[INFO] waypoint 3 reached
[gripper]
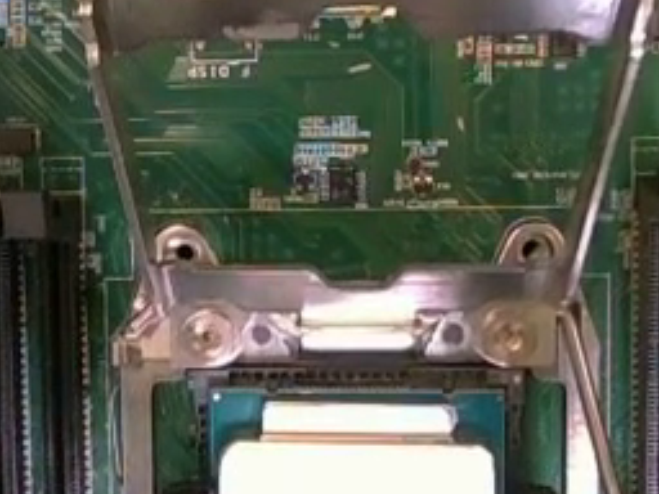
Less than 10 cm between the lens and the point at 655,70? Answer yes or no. No
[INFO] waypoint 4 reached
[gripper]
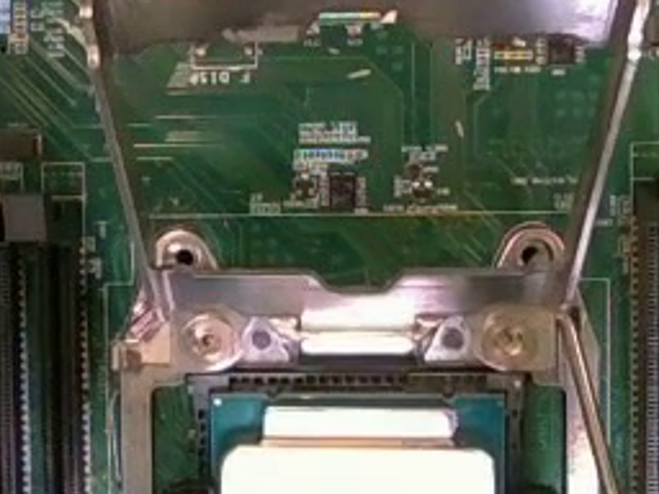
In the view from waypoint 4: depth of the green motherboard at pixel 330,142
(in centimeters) 16.1 cm
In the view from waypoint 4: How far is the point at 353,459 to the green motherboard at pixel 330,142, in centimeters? 4.9 cm
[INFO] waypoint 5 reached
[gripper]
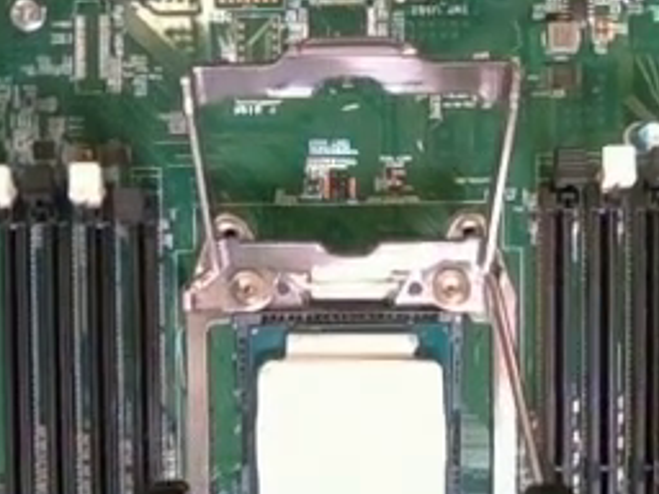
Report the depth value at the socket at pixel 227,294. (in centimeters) 23.0 cm
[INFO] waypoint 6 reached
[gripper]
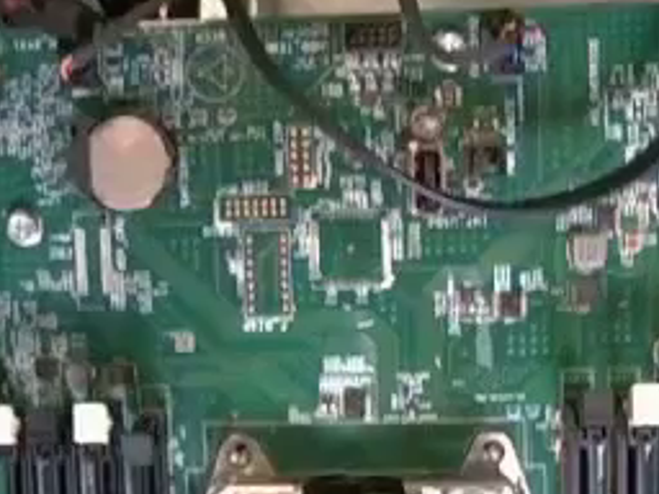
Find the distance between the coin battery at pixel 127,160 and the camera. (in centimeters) 21.6 cm
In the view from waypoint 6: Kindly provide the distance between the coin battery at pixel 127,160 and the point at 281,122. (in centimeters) 3.4 cm
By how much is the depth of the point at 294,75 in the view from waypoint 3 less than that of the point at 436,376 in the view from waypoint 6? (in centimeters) 6.7 cm
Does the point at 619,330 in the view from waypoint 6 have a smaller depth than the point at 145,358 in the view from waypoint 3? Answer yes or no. No
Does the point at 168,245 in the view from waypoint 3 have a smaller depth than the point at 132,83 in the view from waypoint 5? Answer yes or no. Yes
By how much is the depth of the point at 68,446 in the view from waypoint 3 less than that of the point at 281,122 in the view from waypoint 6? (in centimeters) 5.8 cm
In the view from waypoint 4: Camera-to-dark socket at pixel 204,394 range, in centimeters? 16.0 cm
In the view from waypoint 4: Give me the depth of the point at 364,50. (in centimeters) 16.0 cm
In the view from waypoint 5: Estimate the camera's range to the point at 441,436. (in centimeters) 23.1 cm
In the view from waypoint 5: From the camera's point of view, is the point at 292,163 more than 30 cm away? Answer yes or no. No
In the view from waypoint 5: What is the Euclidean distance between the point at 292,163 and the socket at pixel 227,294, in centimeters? 3.4 cm
